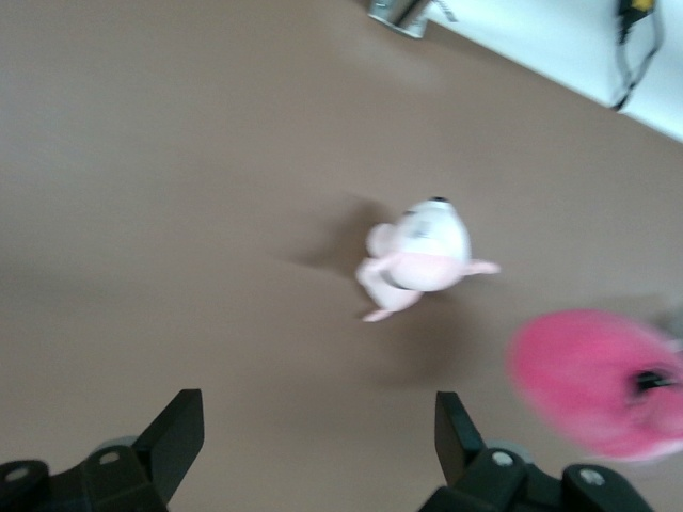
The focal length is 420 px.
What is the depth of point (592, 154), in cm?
68.5
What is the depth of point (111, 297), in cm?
52.9
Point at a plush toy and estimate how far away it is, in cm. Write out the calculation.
Position in the image: (421, 253)
Edges: (400, 217), (430, 290)
Size in pixels = sqrt((430 - 400)**2 + (290 - 217)**2) = 79 px
True size ~ 9.4 cm
Depth = focal length * true size / size in pixels = 420 * 9.4 / 79 = 50.0 cm
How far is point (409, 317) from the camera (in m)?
0.630
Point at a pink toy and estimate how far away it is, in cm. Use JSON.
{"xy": [599, 372], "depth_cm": 41.9}
